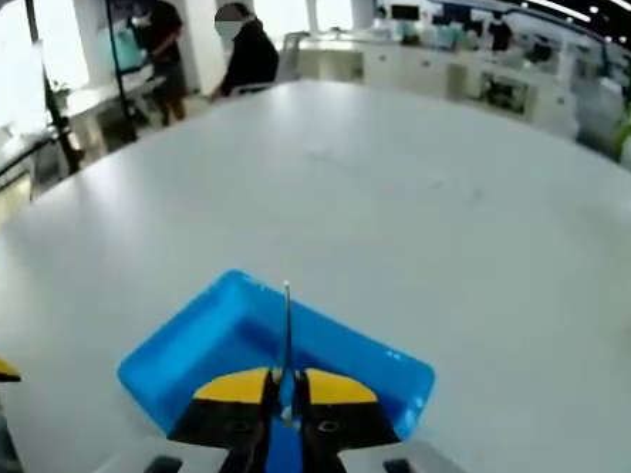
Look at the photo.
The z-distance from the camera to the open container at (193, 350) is 8.2 in.
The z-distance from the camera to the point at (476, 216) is 14.2 in.
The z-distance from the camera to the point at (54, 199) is 17.6 in.
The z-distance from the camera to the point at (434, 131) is 23.6 in.
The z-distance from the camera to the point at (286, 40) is 62.9 in.
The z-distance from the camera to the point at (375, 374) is 7.3 in.
